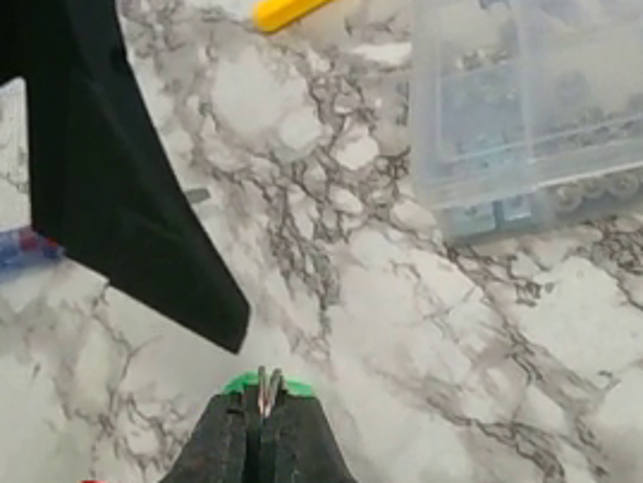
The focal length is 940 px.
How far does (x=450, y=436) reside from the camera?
35.2cm

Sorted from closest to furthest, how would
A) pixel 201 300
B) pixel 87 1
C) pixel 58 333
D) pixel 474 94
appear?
1. pixel 87 1
2. pixel 201 300
3. pixel 474 94
4. pixel 58 333

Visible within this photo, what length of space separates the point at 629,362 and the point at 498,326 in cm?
5.4

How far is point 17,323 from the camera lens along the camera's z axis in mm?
495

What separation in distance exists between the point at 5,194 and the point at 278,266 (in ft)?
0.728

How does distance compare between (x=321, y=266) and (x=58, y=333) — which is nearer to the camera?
(x=321, y=266)

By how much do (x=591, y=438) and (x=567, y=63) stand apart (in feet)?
0.537

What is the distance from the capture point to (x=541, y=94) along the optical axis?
39.5cm

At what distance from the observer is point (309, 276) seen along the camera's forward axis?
0.434 meters

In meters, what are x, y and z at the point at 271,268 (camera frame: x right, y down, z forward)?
(-0.024, 0.013, 0.445)

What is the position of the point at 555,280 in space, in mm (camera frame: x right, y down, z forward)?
(94, 16, 379)

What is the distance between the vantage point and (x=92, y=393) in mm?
441

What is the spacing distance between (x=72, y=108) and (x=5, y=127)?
0.409m

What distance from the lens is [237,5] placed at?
605 millimetres

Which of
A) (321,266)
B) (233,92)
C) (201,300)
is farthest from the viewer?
(233,92)

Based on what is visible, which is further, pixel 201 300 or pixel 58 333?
pixel 58 333

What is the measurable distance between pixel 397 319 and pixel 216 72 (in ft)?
0.774

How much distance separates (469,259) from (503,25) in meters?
0.109

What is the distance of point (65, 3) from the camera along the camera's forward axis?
23.3cm

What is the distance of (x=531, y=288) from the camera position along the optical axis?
38.0cm

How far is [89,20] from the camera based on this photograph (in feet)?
0.786

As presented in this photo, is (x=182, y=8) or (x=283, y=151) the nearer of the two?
(x=283, y=151)

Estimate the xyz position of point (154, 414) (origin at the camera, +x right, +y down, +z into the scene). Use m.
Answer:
(-0.075, 0.078, 0.417)
